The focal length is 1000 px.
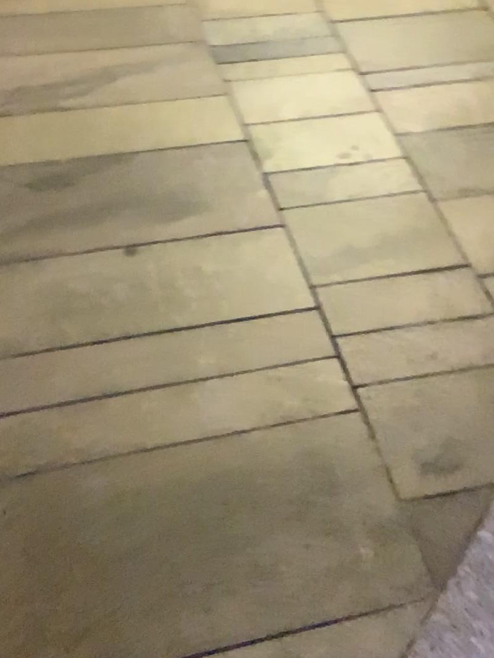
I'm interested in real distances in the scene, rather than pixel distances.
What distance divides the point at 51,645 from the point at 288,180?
0.97 m

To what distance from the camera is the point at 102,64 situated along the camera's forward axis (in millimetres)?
2103

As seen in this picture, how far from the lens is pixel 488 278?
1777mm

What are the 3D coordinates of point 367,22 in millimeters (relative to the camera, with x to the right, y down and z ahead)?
(287, -725, 2300)

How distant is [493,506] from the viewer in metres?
1.49

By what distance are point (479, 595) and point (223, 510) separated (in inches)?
14.4

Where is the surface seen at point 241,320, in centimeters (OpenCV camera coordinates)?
(-1, -2, 167)

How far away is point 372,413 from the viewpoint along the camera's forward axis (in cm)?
157

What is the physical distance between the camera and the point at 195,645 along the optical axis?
1.32 meters

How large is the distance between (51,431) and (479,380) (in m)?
0.68

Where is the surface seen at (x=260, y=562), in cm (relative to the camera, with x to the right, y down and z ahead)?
(2, 32, 140)

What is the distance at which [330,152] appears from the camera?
1974 millimetres

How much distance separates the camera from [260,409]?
1.56 meters

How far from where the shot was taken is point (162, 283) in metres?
1.71

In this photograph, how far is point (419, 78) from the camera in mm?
2163
